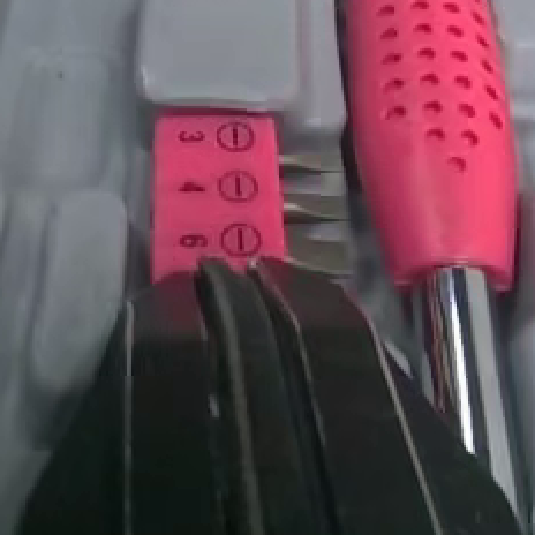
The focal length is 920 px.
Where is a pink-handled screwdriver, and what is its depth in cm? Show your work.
Position in the image: (427, 86)
Edges: (356, 145), (511, 122)
Span in pixels = √((511 - 356)² + (145 - 122)²) = 157 px
Real span ≈ 2.1 cm
Distance = focal length × real span / span in pixels = 920 × 2.1 / 157 = 12.3 cm
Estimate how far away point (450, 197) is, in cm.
11.1
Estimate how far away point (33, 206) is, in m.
0.12
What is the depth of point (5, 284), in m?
0.11
